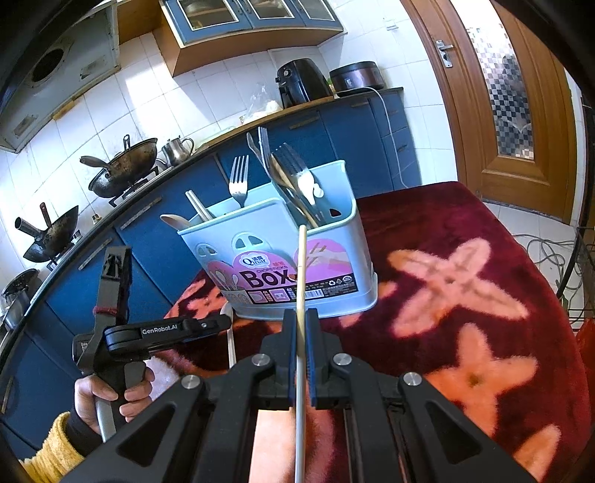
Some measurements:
Query: Where in the image do you see the plush maroon cloth, and how far from the camera (in millimeters)?
Result: (464,230), 248 mm
Query: What distance is the surface at (385,103) from the camera at (millimeters)? A rough figure will do.
Result: 1004
Query: From this vantage point, how far off is the surface at (434,376) (millimeters)? A rough figure will do.
Result: 133
